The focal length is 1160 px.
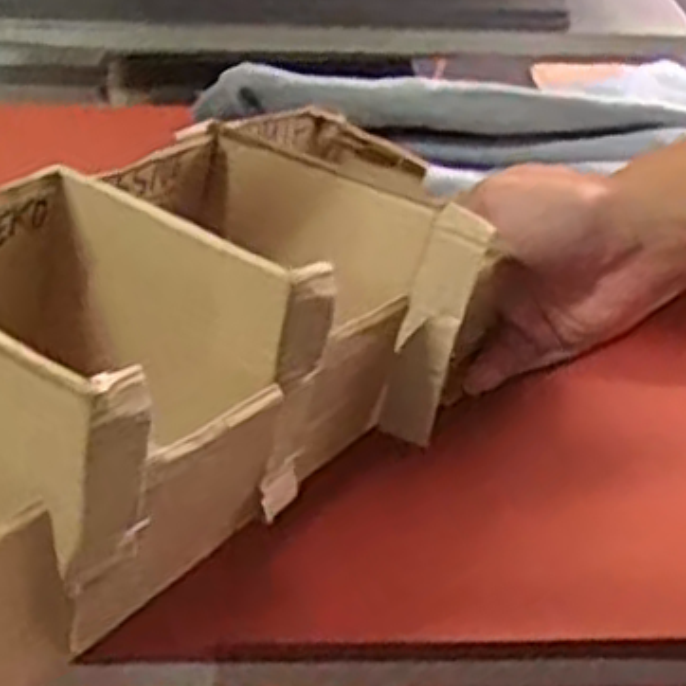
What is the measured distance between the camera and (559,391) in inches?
22.44

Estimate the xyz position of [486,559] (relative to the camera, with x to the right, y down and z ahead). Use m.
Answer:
(0.057, 0.087, 0.482)

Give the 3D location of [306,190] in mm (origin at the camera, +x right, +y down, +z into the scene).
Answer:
(-15, -62, 469)

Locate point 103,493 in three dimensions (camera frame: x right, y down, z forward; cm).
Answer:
(-6.3, 4.0, 30.6)

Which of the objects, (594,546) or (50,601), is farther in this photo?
(594,546)

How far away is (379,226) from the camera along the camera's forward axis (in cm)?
45.7

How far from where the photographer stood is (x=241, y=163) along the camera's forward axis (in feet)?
1.57

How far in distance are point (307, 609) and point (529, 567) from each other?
0.10 metres

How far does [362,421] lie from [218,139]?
0.13m

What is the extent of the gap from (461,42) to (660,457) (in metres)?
0.47

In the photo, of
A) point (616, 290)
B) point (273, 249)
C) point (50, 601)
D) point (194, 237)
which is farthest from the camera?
point (616, 290)

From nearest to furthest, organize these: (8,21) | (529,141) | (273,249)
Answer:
(273,249)
(529,141)
(8,21)

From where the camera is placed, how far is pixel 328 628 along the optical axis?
17.70 inches

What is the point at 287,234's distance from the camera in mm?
474

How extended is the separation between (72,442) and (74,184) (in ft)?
0.43

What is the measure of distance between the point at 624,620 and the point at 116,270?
0.24 meters

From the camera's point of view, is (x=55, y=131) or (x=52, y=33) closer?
(x=55, y=131)

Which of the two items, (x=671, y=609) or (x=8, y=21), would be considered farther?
(x=8, y=21)

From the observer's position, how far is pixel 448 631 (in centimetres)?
45.8

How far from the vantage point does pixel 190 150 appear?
0.46m

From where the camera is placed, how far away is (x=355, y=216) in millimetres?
460

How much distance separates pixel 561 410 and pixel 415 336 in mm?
133

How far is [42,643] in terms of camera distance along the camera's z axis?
31.6 cm
